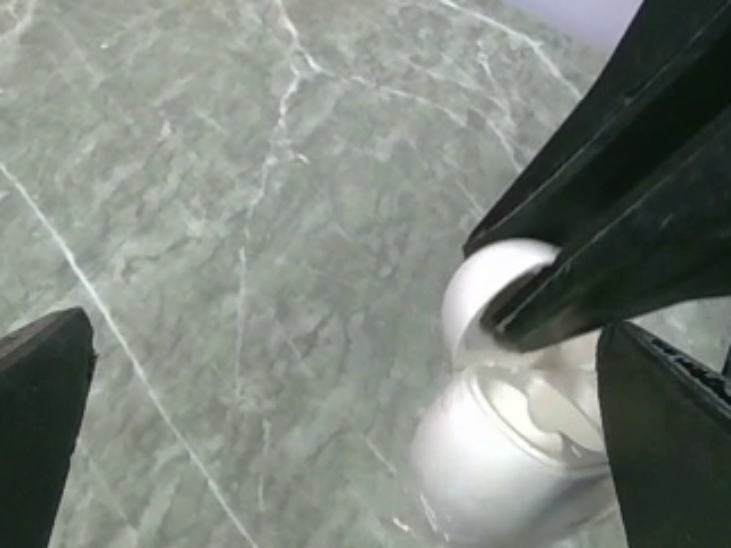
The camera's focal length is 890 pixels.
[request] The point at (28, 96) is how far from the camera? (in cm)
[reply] Roughly 53.0 cm.
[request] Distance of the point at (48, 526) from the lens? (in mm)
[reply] About 136 mm.
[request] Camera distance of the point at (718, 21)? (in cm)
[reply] Somewhere near 10.8 cm.
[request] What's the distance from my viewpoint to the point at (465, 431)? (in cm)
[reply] That's 13.1 cm.
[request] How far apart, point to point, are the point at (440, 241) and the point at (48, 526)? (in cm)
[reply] I'd say 40.9 cm.
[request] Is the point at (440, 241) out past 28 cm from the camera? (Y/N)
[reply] Y
